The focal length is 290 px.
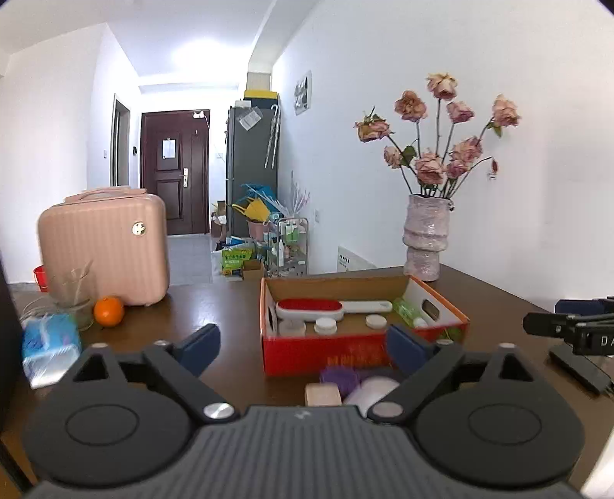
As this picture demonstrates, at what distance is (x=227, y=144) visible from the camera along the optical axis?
2964mm

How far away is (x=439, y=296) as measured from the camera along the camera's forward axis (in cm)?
50.3

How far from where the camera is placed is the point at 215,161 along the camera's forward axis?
4439 mm

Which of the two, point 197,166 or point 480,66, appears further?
point 197,166

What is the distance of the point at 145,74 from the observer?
329.7 centimetres

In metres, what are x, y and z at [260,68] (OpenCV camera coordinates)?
(-0.605, -2.403, 3.251)

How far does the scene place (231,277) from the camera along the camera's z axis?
2.85m

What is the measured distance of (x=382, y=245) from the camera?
4.567 ft

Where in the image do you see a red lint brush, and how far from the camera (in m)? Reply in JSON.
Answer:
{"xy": [311, 307], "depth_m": 0.552}

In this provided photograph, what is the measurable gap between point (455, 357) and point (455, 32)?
45.47 inches

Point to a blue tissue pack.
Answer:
[50,347]

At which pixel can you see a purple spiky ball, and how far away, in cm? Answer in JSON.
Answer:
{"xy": [340, 376], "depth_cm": 36.0}

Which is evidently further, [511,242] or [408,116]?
[511,242]

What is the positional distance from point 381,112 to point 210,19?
2.38 m

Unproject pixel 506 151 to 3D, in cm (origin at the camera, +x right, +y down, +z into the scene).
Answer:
(58.9, -29.1, 66.5)

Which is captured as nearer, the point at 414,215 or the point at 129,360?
the point at 129,360

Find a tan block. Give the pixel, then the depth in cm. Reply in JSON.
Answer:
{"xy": [323, 395], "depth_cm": 30.9}

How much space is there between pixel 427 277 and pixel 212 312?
58.5 centimetres

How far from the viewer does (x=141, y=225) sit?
1.652 feet

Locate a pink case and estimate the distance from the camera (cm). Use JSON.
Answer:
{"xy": [104, 250], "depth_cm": 48.0}

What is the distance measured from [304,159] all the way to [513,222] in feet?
6.29

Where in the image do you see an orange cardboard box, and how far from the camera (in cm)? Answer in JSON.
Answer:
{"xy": [345, 350], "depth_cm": 37.9}

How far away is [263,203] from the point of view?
2.78 meters
